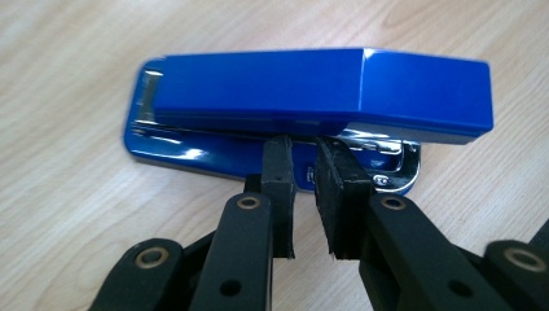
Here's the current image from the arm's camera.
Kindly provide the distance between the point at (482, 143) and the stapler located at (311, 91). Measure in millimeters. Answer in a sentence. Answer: The Euclidean distance from the point at (482, 143) to the stapler located at (311, 91) measures 107mm.
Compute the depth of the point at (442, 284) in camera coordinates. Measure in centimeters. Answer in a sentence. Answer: The distance between the lens and the point at (442, 284) is 4.8cm.
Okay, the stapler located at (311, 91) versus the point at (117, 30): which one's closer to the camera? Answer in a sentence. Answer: Comparing the stapler located at (311, 91) and the point at (117, 30), the smaller distance from the camera belongs to the stapler located at (311, 91).
